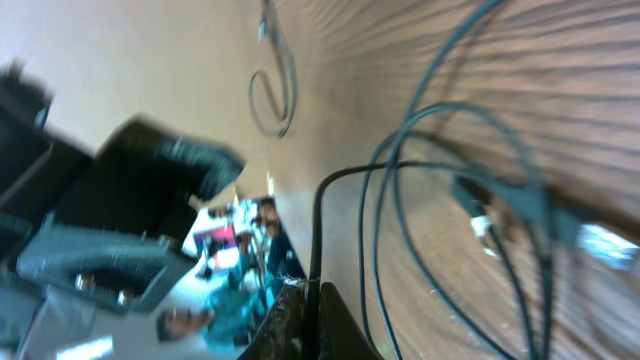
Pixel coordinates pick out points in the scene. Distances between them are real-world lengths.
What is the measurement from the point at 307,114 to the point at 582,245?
1.120 ft

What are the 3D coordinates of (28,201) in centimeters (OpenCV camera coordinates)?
(-13.7, 1.1, 15.3)

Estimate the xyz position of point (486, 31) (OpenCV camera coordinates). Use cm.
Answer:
(7.2, -6.2, 13.7)

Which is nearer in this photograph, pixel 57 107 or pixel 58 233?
pixel 58 233

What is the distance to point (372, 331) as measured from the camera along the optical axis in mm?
352

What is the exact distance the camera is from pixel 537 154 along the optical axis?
0.126 meters

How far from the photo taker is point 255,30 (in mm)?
664

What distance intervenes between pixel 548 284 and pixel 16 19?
992mm

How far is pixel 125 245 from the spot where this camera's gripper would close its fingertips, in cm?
8.4

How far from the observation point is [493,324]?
0.169 metres

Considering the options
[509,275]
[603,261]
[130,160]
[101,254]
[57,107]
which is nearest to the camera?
[603,261]

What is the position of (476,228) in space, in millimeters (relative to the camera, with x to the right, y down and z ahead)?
(82, 26, 167)

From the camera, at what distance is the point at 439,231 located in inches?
7.78

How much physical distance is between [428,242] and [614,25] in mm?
147

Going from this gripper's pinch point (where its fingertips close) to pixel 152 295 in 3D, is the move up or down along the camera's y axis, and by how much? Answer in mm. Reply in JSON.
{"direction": "down", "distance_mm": 23}

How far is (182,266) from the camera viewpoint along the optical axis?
0.133m

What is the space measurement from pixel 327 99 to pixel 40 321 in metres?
0.306

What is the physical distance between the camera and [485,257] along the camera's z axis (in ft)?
0.540

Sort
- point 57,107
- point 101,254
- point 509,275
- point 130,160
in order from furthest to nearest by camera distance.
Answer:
1. point 57,107
2. point 130,160
3. point 509,275
4. point 101,254

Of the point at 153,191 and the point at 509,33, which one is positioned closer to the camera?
the point at 509,33

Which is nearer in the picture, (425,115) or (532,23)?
(532,23)

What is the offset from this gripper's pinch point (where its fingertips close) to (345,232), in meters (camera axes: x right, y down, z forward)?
(0.032, 0.027, 0.275)

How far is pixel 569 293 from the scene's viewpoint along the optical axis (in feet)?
0.409

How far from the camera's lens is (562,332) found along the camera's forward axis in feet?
0.430

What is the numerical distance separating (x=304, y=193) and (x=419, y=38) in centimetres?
37.8

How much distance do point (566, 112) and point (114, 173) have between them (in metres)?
0.207

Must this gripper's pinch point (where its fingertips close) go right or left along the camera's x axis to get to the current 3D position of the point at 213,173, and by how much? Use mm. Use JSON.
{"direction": "left", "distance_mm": 54}
